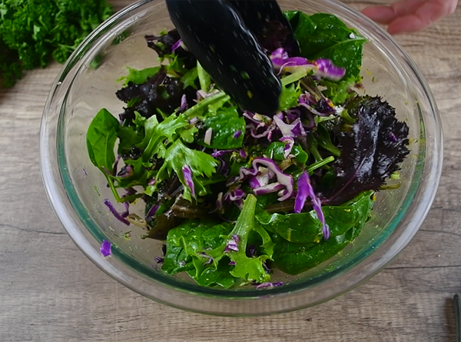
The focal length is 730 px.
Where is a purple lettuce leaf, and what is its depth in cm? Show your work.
Location: (368, 149)
Opposite edges: (339, 204), (388, 104)
Apparent size = sqrt((388 - 339)^2 + (204 - 104)^2) = 111 px
Real size: about 7.5 cm
Depth = focal length * real size / apparent size = 730 * 7.5 / 111 = 49.3 cm
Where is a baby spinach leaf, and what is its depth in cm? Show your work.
Location: (313, 224)
Opposite edges: (263, 227), (369, 211)
Apparent size = sqrt((369 - 263)^2 + (227 - 211)^2) = 107 px
Real size: about 6.8 cm
Depth = focal length * real size / apparent size = 730 * 6.8 / 107 = 46.4 cm
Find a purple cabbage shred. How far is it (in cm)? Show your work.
Location: (315, 201)
Opposite edges: (299, 178), (327, 239)
Apparent size = sqrt((327 - 299)^2 + (239 - 178)^2) = 67 px
Real size: about 4.4 cm
Depth = focal length * real size / apparent size = 730 * 4.4 / 67 = 47.9 cm
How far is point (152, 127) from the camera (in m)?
0.50
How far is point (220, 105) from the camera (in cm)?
49.7
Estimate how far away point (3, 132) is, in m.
0.59
